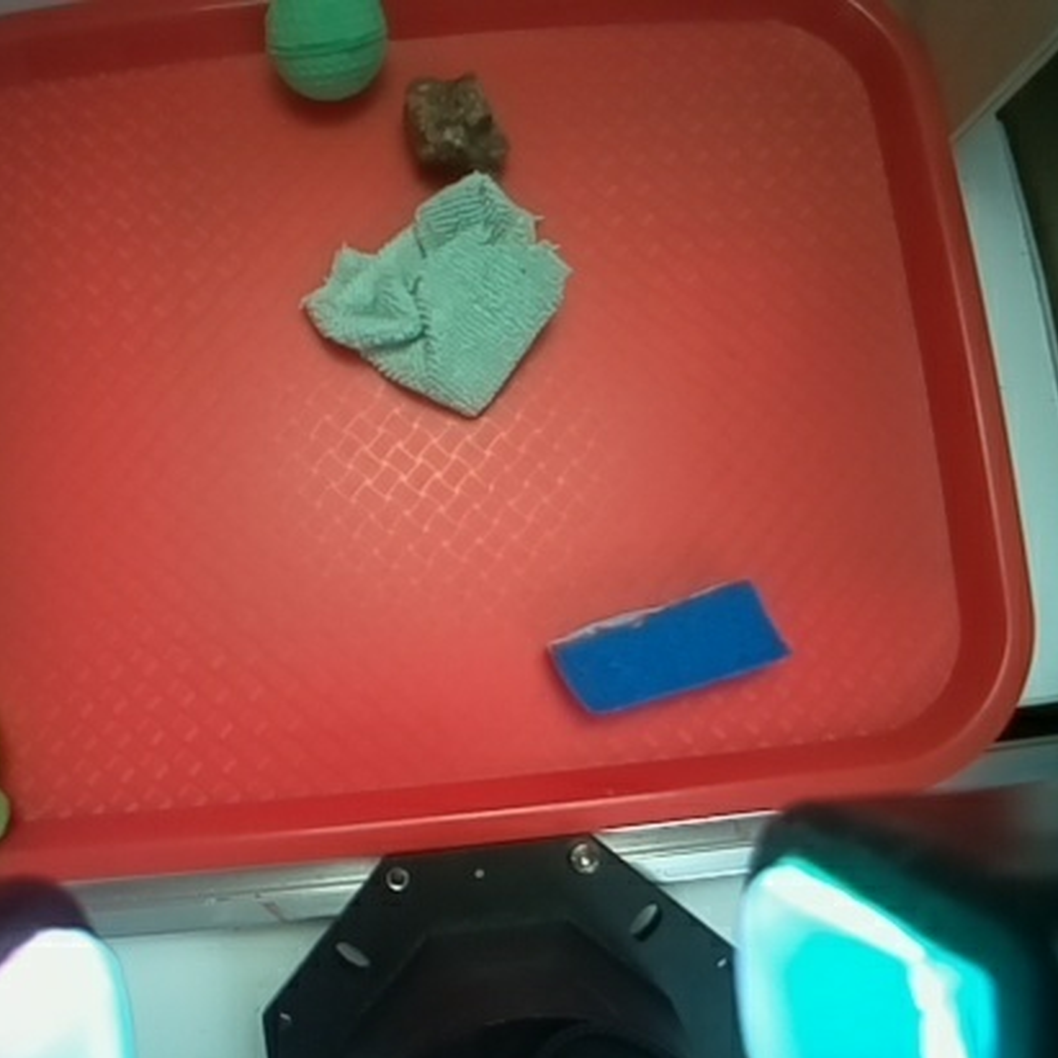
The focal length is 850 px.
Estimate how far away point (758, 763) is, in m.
0.279
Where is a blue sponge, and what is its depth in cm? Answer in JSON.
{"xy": [670, 647], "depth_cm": 25.9}
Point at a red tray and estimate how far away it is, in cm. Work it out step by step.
Position in the image: (127, 467)
Edge pixels: (368, 96), (431, 845)
Size in the image = sqrt((431 - 368)^2 + (845 - 96)^2) = 752 px
True size ≈ 25.7 cm
Distance = focal length * true size / size in the image = 850 * 25.7 / 752 = 29.0 cm
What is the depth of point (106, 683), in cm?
27.4
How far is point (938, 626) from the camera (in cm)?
29.1
